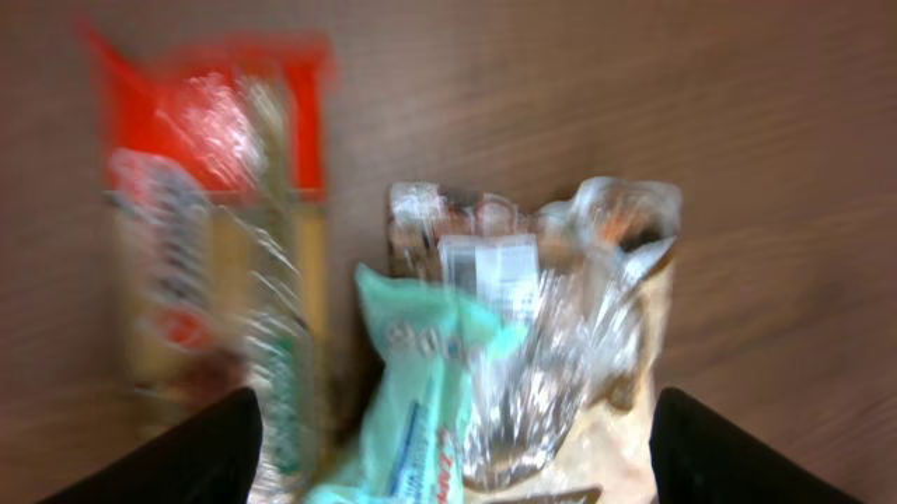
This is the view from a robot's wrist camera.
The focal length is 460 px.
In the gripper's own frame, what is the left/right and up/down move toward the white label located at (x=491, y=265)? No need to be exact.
It's 0.02 m right and 0.04 m down in the gripper's frame.
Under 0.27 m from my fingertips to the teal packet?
Yes
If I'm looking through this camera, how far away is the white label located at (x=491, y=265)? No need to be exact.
Somewhere near 0.24 m.
